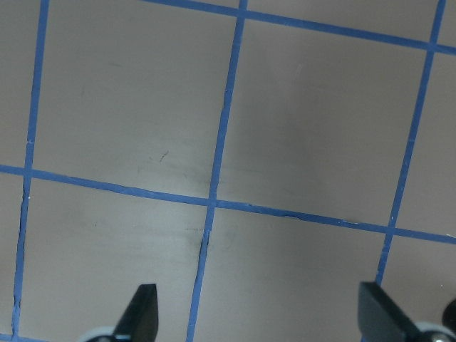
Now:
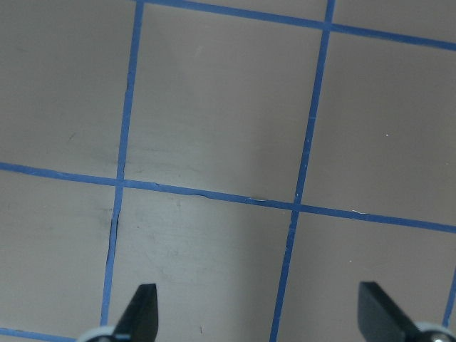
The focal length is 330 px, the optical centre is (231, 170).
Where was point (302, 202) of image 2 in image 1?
[396, 226]
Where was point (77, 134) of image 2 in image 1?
[170, 153]
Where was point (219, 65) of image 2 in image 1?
[319, 84]
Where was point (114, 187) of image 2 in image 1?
[205, 207]
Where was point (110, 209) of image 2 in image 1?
[201, 229]
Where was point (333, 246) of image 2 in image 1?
[425, 270]
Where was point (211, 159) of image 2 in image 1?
[306, 181]
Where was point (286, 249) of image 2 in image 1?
[378, 272]
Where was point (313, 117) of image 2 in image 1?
[412, 140]
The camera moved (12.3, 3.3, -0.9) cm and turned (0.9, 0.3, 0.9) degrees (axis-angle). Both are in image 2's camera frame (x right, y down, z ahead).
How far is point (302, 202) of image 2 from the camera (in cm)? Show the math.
Match in image 1: (396, 226)
Lens distortion: small
Without the rotation = (396, 226) rotated by (-0.9, -0.3, -0.9) degrees = (395, 229)
Shift in x = 395 - 302 = 93 px
Pixels from centre = 395 - 231 = 164 px
Depth = (focal length × move right - pixels from centre × move ahead) / shift = (330 × 12.3 - 164 × (-0.9)) / 93 = (4059 - (-147.6)) / 93 = 4206.6 / 93 = 45.2 cm
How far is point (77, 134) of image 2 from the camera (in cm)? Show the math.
Match in image 1: (170, 153)
Lens distortion: small
Without the rotation = (170, 153) rotated by (-0.9, -0.3, -0.9) degrees = (168, 159)
Shift in x = 168 - 77 = 91 px
Pixels from centre = 168 - 231 = -63 px
Depth = (focal length × move right - pixels from centre × move ahead) / shift = (330 × 12.3 - (-63) × (-0.9)) / 91 = (4059 - 56.7) / 91 = 4002.3 / 91 = 44.0 cm
